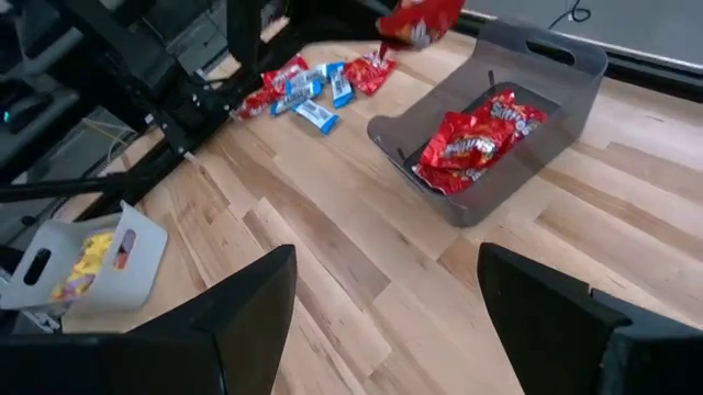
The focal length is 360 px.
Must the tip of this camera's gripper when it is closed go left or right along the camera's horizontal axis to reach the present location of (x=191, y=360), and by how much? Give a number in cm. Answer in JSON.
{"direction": "left", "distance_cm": 3.5}

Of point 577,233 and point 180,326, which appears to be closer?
point 180,326

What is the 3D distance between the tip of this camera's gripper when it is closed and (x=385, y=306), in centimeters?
26.2

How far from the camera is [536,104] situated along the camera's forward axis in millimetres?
399

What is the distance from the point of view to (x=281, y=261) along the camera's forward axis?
0.092 metres

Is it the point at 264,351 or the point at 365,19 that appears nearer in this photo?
the point at 264,351

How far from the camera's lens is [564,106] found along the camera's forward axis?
0.981 feet

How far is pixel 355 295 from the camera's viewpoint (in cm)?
37.3

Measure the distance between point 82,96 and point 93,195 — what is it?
1.188ft

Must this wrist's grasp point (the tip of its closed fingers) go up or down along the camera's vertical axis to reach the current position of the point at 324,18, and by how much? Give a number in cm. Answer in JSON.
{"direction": "up", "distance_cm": 14.3}

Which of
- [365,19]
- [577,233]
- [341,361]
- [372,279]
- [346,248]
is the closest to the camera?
[365,19]

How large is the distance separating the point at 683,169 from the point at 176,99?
0.659 metres

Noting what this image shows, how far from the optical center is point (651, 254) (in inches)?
11.33

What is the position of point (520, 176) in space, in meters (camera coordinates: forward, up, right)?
(0.341, 0.020, 0.155)

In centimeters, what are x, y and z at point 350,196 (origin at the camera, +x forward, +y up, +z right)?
(44.1, 0.0, -0.9)

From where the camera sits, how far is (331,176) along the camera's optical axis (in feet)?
1.548

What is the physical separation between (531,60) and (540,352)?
38.5cm

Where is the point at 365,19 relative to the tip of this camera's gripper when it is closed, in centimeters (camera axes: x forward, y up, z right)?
(13.4, 14.0, -0.6)

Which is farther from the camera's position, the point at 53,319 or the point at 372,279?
the point at 53,319

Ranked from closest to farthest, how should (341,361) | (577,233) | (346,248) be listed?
(577,233), (341,361), (346,248)

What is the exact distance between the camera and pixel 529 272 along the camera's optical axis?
8.3 centimetres

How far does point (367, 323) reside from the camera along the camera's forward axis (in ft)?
1.159

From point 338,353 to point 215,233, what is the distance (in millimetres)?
261

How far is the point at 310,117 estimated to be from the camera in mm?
531

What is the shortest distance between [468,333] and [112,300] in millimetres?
438

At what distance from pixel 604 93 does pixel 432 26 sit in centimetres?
24.1

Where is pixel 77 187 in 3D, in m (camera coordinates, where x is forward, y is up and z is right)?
(0.557, 0.016, -0.443)
